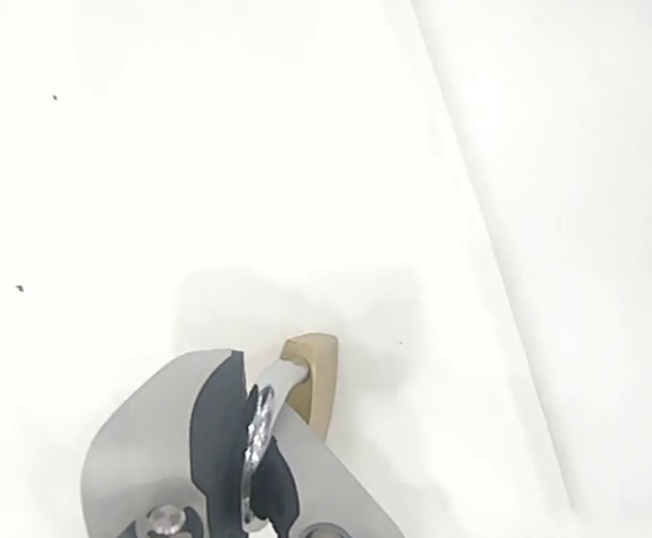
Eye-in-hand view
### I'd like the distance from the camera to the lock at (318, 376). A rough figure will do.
150 mm

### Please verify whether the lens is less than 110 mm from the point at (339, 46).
No

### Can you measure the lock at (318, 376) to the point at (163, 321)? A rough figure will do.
50 mm

